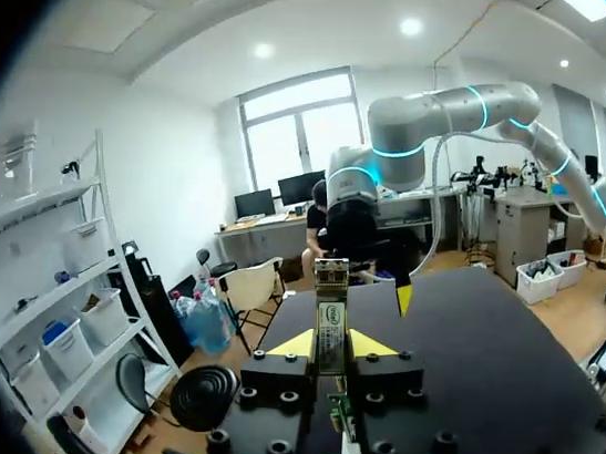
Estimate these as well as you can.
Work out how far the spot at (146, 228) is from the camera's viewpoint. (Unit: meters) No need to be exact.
The spot at (146, 228) sits about 1.89m away.
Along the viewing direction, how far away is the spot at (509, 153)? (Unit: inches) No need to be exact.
The spot at (509, 153) sits about 81in away.
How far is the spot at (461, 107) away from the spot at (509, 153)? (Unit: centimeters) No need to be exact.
My estimate is 307cm.
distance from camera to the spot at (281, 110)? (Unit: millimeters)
That's 3068mm.
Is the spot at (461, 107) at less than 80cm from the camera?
Yes.
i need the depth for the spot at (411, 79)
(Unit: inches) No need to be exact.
Close to 97in.
